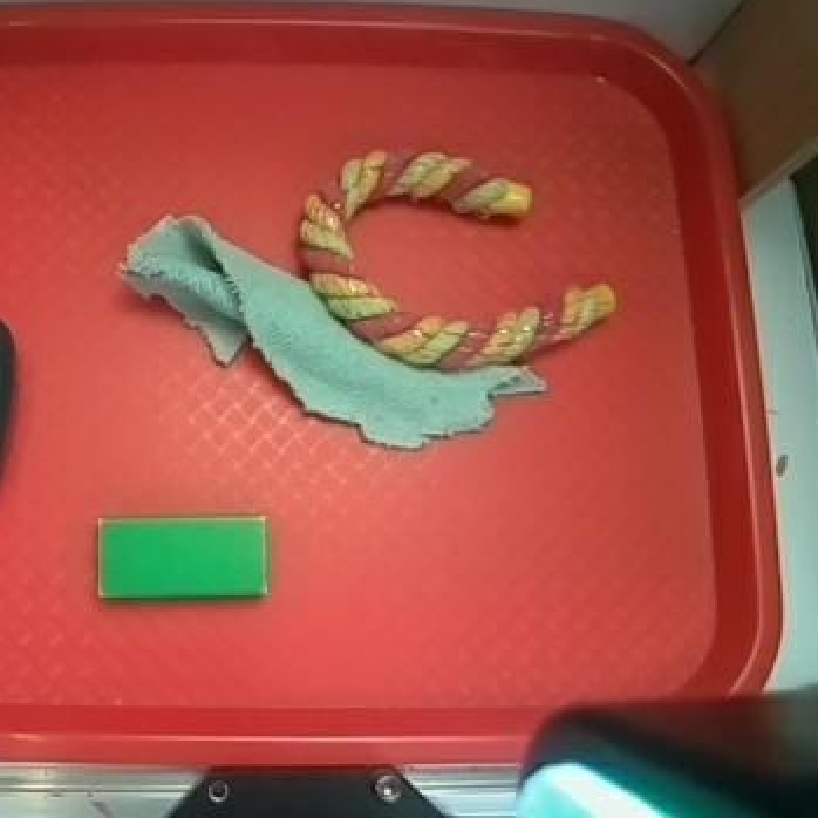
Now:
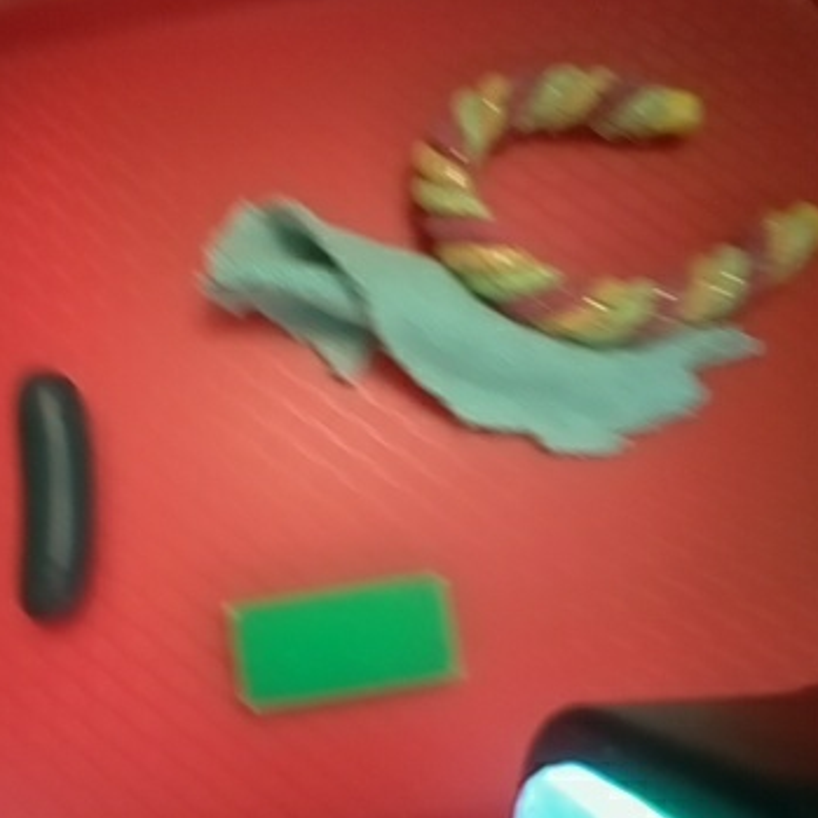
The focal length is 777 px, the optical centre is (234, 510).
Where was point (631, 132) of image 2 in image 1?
[476, 209]
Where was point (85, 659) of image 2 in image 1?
out of view
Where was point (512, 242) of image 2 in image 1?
[364, 277]
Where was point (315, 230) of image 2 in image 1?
[212, 242]
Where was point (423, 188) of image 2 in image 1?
[305, 226]
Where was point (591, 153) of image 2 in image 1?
[444, 220]
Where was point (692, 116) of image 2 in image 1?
[524, 203]
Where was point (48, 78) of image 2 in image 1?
[31, 91]
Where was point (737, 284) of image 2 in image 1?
[531, 335]
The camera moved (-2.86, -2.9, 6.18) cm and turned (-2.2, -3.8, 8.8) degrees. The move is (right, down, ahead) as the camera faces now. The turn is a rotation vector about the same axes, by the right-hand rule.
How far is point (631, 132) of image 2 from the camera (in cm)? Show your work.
In image 1: (476, 209)
Lens distortion: too large to triangulate
Depth by eye ~ 23.0 cm
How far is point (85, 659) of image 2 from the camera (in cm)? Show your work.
In image 1: out of view, so can't triangulate
Depth by eye ~ 23.2 cm
